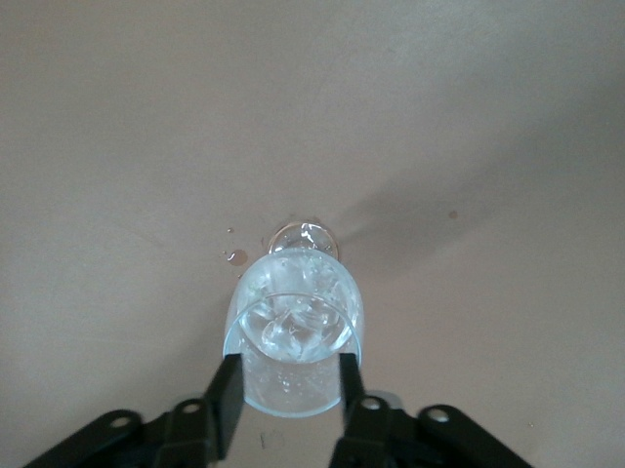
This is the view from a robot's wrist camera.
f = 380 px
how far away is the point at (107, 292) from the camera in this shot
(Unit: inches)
Approximately 14.8 inches
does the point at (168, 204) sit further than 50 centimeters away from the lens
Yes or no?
No
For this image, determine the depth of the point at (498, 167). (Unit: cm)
Approximately 34.6 centimeters
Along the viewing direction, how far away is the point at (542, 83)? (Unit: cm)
Approximately 33.2 centimeters
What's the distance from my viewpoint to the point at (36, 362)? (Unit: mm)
Approximately 390 millimeters
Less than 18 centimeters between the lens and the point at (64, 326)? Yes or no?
No
